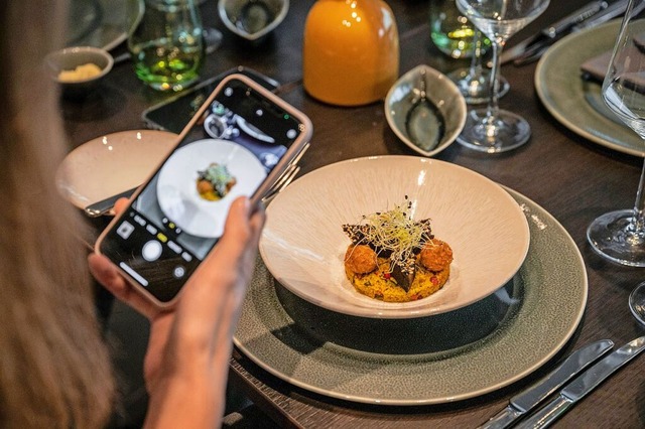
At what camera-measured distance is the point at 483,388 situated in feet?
2.34

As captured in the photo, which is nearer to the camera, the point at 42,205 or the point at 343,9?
the point at 42,205

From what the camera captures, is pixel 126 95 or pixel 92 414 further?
pixel 126 95

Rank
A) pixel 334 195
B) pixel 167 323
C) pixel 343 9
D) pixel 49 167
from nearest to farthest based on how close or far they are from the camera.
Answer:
1. pixel 49 167
2. pixel 167 323
3. pixel 334 195
4. pixel 343 9

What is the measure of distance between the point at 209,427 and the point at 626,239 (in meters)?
0.53

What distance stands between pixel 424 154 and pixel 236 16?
18.7 inches

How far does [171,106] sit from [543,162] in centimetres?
51

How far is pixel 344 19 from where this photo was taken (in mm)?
1120

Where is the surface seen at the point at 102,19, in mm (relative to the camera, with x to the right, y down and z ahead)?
(-369, -327, 1376)

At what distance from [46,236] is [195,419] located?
0.60ft

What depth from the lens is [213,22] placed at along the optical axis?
1.38 m

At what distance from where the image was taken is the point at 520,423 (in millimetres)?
706

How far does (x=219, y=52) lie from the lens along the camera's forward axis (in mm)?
1302

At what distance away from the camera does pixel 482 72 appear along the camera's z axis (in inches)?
49.1

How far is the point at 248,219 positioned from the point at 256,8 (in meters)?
0.71

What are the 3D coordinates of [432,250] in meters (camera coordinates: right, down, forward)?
(0.11, 0.04, 0.82)

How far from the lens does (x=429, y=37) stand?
4.34 ft

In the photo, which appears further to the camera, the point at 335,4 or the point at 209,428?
the point at 335,4

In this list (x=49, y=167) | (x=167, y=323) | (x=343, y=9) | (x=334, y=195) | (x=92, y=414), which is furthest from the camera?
(x=343, y=9)

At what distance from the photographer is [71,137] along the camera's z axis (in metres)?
1.11

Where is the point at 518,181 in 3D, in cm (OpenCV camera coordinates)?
(24, -4, 101)

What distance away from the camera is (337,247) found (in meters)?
0.88

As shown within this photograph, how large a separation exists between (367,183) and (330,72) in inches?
10.4
